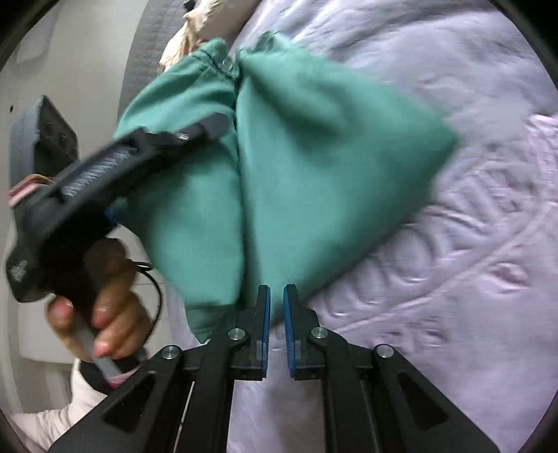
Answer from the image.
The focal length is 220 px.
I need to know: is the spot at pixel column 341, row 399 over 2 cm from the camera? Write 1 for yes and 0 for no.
1
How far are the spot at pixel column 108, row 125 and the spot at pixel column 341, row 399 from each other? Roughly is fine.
~191 cm
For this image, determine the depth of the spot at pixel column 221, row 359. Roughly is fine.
~6 cm
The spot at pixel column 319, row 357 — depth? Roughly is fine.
~7 cm
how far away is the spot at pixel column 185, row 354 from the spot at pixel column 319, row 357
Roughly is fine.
~5 cm
